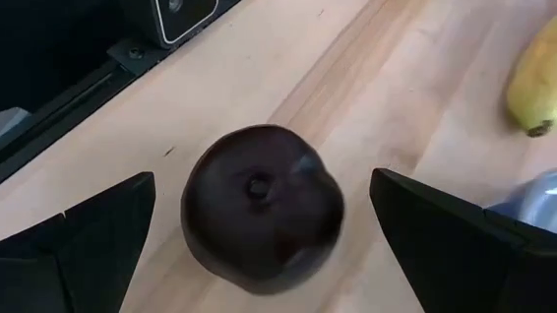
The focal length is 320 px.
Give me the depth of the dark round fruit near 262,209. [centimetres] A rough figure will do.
approximately 9 cm
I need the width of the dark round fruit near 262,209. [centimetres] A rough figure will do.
approximately 5 cm
